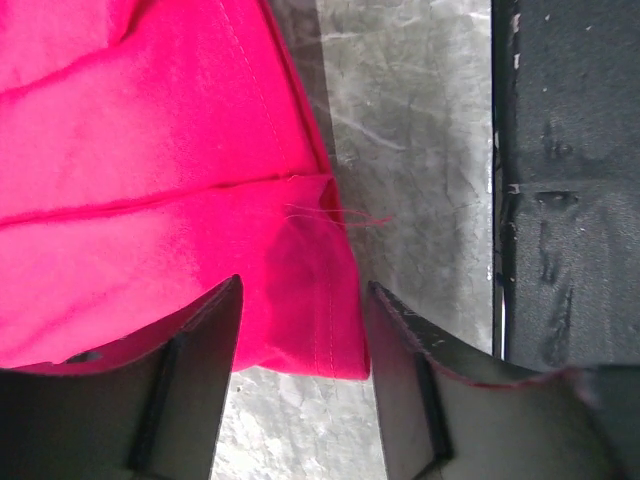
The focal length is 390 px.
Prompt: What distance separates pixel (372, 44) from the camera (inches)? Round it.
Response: 5

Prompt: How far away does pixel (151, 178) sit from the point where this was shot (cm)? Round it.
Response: 17

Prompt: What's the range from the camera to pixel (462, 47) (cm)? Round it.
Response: 13

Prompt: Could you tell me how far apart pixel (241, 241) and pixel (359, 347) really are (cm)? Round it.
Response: 6

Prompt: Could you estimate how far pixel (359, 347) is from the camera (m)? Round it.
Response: 0.16

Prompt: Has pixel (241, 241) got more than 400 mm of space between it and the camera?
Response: No

